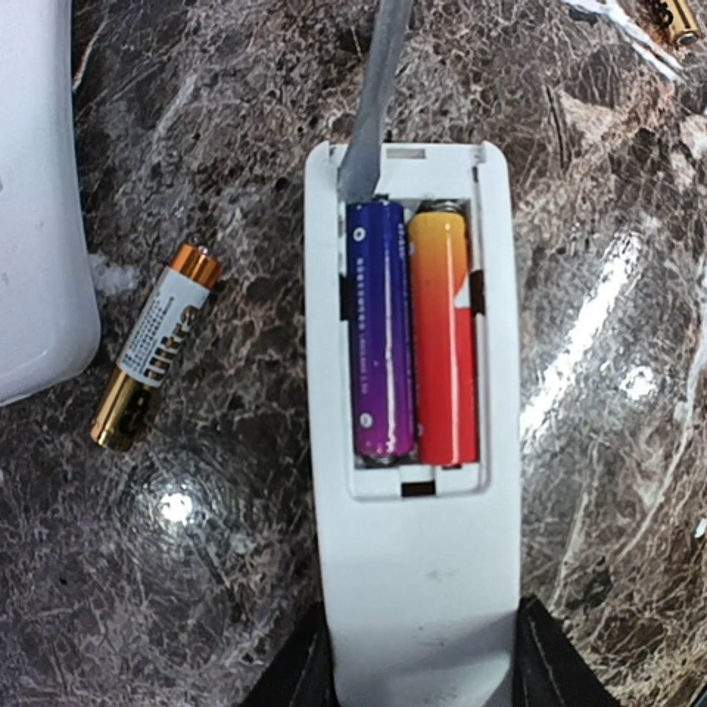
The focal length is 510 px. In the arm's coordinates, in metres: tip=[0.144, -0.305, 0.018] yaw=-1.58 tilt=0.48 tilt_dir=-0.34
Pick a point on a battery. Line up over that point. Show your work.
Battery: at (445, 357)
Where the gripper would land: (426, 623)
Error right in the image ≈ 0.002 m
Error up in the image ≈ 0.053 m
Image right, in the arm's axes = (cos(yaw), sin(yaw)) = (cos(-1.58), sin(-1.58)) = (-0.009, -1.000)
Image up, in the arm's axes = (-sin(yaw), cos(yaw)) = (1.000, -0.009)
Move = error right × image right + error up × image up = 0.002 × (-0.009, -1.000) + 0.053 × (1.000, -0.009) = (0.053, -0.002) m
Target = tip + move = (0.144, -0.305) + (0.053, -0.002) = (0.197, -0.307) m
Length of the move = √(0.053² + (-0.002)²) = 0.053 m
Lined up already (within 0.02 m)? 0.053 ≥ 0.02, so no
